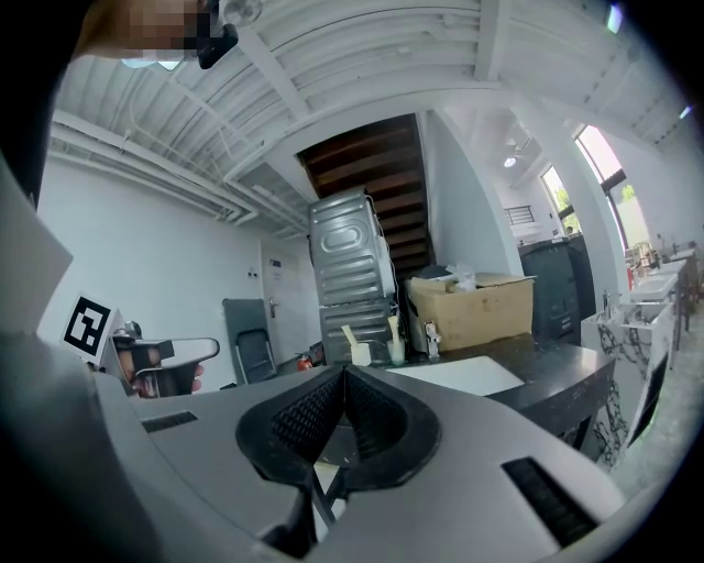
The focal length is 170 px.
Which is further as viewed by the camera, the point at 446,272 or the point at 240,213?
the point at 240,213

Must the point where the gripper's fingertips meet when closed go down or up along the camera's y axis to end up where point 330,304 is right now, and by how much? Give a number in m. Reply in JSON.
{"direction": "down", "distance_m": 0.108}

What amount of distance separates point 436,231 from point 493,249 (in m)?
1.274

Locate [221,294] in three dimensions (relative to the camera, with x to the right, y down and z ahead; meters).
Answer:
(-1.571, 0.163, 1.726)

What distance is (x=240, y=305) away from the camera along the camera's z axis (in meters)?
1.781

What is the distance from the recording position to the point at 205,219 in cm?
161.6

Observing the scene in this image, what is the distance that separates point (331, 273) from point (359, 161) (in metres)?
1.383

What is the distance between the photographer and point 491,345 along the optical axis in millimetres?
583

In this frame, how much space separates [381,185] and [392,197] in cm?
25.1

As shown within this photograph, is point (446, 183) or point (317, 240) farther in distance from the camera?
point (446, 183)

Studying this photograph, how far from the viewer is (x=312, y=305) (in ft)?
10.785

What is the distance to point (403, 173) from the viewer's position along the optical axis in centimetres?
170.1

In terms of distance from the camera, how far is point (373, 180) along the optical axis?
70.52 inches

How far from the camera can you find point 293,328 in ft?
9.349

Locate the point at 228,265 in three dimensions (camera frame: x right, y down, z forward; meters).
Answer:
(-1.596, -0.199, 1.879)

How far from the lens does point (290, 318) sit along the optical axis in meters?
2.854

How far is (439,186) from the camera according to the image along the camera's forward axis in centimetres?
155.6

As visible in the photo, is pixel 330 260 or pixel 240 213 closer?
pixel 330 260

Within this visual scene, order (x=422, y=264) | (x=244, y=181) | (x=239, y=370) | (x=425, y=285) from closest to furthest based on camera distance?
(x=425, y=285) < (x=239, y=370) < (x=244, y=181) < (x=422, y=264)

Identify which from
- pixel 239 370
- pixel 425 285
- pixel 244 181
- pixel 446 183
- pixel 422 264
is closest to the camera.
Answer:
pixel 425 285

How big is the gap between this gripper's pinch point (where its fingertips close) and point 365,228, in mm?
1092

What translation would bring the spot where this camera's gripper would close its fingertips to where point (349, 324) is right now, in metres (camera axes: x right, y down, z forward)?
(-0.003, 0.242, 0.980)

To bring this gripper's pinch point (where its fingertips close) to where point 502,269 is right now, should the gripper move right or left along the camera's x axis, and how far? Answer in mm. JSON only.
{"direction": "right", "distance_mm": 983}

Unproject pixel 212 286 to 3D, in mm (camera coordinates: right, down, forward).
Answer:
(-1627, 67, 1633)

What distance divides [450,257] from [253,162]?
7.822 ft

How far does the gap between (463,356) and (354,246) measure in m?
0.890

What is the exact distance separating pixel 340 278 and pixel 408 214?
156.8 cm
